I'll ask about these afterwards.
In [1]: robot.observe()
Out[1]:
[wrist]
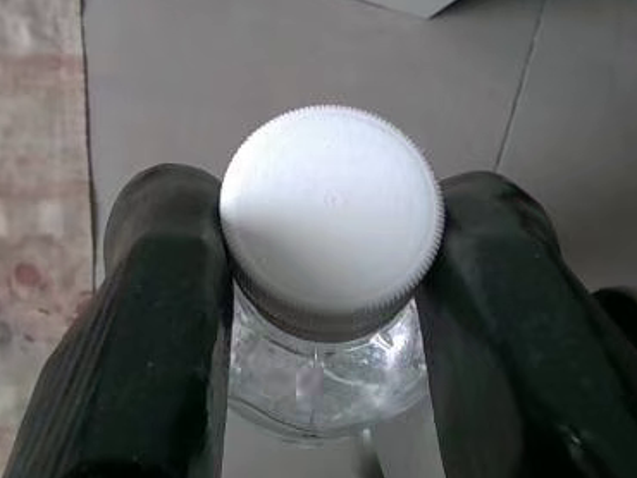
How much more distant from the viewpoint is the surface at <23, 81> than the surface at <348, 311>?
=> 52.1 centimeters
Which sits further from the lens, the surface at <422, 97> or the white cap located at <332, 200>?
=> The surface at <422, 97>
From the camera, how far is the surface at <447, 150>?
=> 65.3 centimeters
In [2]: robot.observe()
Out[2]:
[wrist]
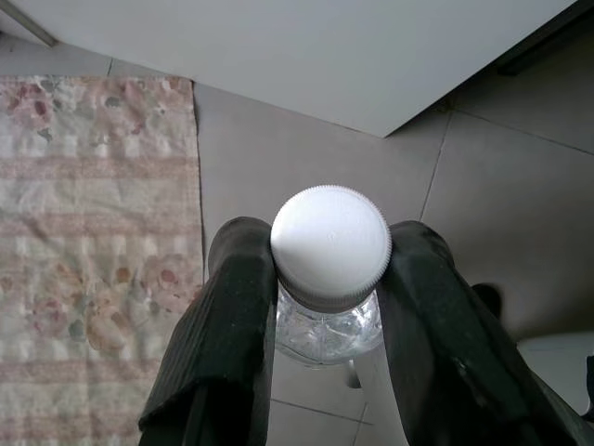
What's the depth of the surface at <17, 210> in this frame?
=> 62.2 centimeters
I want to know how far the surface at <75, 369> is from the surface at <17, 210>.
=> 28.4 centimeters
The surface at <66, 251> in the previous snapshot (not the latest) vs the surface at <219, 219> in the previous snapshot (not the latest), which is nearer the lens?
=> The surface at <219, 219> in the previous snapshot (not the latest)
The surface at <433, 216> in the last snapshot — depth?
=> 65.3 centimeters
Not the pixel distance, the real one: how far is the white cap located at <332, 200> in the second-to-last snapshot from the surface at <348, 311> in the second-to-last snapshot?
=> 1.3 centimeters
